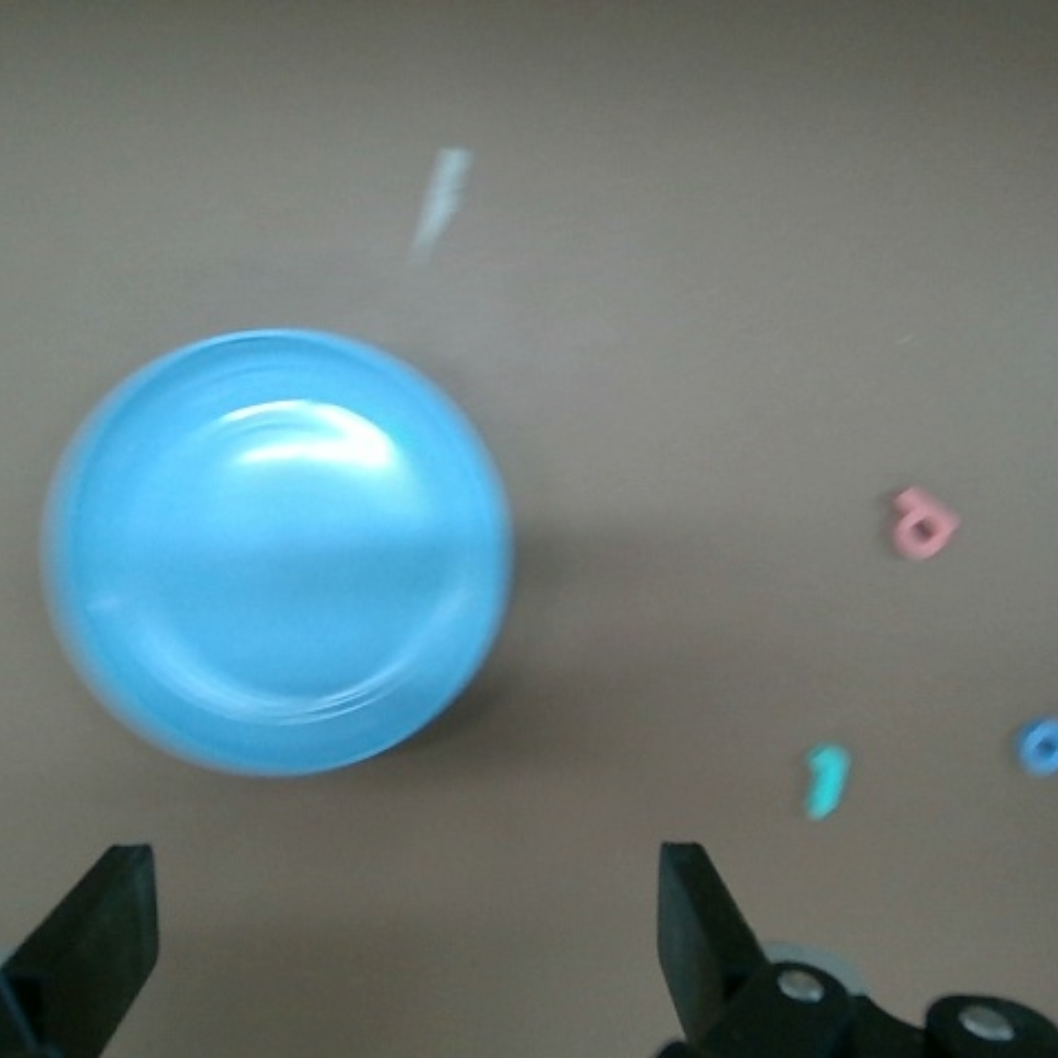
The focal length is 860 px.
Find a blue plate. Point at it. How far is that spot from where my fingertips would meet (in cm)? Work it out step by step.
Where the fingertips would meet: at (409, 861), depth ≈ 16.4 cm
Blue plate: at (276, 523), depth ≈ 39.4 cm
Ahead = object depth − fingertip depth = 39.4 − 16.4 = 23.0 cm
Right of the fingertips ≈ -7.6 cm
Down from the fingertips ≈ -6.9 cm
Straight-line distance = √(ahead² + right² + down²) = √(23.0² + (-7.6)² + (-6.9)²) = 25.2 cm
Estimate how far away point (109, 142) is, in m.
0.378
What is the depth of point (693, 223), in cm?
39.3
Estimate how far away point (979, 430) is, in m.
0.410
